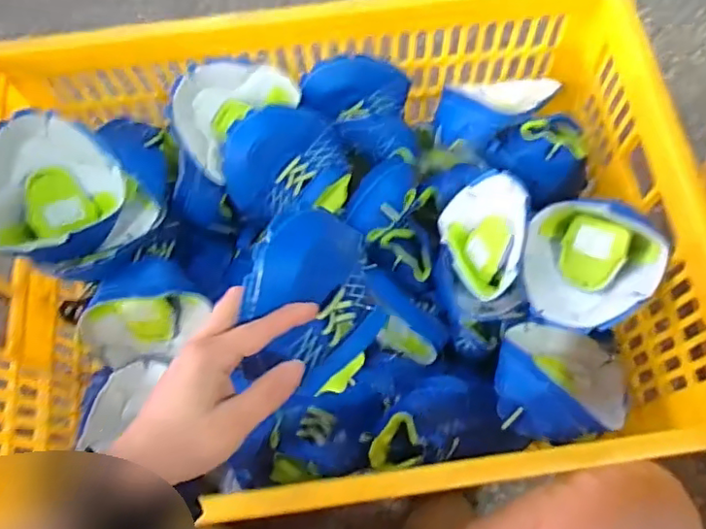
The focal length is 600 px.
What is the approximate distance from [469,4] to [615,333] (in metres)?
0.394

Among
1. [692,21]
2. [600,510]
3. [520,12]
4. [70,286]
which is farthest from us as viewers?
[692,21]

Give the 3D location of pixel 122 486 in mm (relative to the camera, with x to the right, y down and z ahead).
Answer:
(-134, 130, 355)

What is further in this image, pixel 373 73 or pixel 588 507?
pixel 373 73

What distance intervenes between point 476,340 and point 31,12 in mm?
1171

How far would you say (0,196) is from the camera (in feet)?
1.920

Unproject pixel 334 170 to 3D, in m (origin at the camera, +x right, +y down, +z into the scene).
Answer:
(-0.020, -0.105, 0.667)

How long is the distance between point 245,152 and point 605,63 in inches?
15.50

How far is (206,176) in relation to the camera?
0.655 meters

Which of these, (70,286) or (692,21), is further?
(692,21)

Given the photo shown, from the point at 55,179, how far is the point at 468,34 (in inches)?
17.99

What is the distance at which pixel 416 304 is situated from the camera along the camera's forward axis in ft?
2.260

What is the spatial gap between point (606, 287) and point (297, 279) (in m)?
0.345

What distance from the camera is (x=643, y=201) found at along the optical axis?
1.943 feet

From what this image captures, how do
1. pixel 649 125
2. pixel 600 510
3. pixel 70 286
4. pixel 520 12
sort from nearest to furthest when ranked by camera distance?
pixel 600 510 < pixel 649 125 < pixel 520 12 < pixel 70 286

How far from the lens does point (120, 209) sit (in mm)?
627

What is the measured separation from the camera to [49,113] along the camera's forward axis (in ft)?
1.953

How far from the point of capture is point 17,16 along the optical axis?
1250mm

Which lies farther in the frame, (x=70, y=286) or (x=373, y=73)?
(x=70, y=286)

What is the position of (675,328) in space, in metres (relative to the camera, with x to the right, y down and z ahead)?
(0.305, 0.060, 0.553)

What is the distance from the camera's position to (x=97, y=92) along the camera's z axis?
658 millimetres

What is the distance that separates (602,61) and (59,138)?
1.862 feet

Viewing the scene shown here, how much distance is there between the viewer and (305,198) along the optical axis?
662 millimetres
